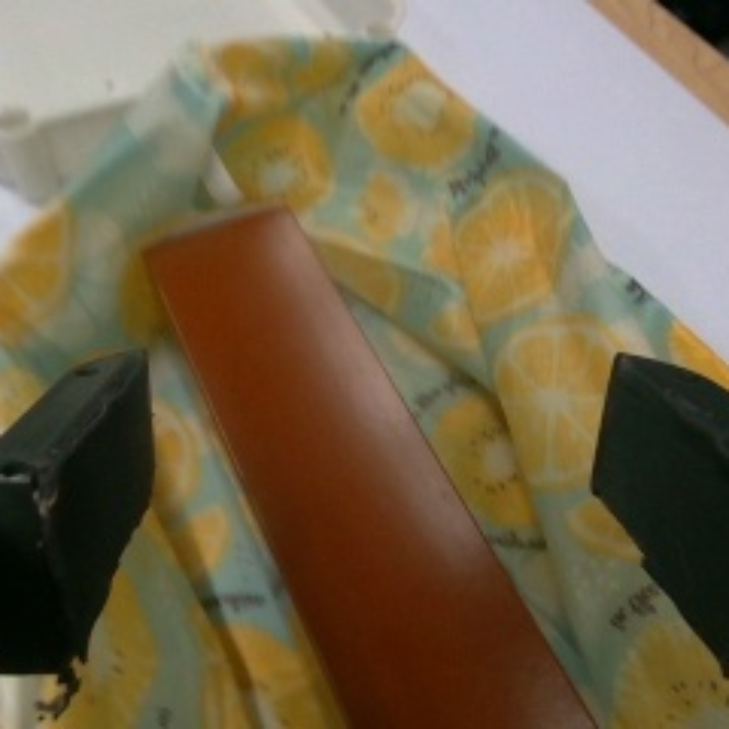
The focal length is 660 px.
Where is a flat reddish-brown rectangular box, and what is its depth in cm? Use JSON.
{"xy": [350, 502], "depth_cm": 16.1}
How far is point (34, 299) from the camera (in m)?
0.173
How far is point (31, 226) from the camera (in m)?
0.166
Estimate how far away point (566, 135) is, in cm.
33.0
